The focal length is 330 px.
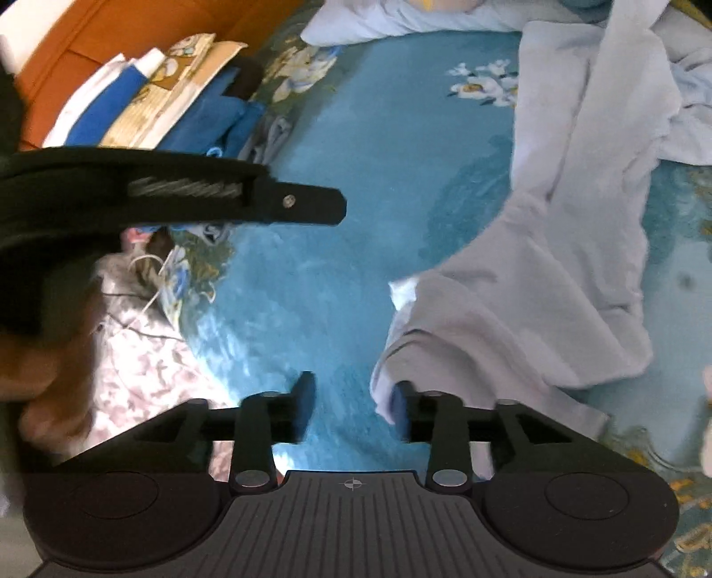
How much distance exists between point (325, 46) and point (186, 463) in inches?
30.28

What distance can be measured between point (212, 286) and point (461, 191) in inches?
14.97

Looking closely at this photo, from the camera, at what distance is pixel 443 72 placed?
0.36 meters

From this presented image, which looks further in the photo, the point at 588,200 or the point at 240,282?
the point at 240,282

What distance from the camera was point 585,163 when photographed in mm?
218

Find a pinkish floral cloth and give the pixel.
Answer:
(147, 356)

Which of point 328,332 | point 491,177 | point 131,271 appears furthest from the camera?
point 131,271

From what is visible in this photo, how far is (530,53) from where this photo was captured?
0.26 metres

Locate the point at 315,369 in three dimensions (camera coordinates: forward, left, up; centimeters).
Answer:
(33.3, 3.8, -6.6)

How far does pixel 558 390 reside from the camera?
0.562ft

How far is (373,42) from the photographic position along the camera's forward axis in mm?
463

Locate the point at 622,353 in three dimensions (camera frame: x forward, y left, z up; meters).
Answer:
(0.161, -0.174, -0.031)

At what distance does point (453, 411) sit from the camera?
0.09 metres

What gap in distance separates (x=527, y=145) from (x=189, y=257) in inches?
22.01

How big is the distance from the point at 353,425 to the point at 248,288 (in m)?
0.24

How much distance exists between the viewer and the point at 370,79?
435 millimetres

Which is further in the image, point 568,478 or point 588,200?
point 588,200

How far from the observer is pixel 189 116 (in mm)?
525
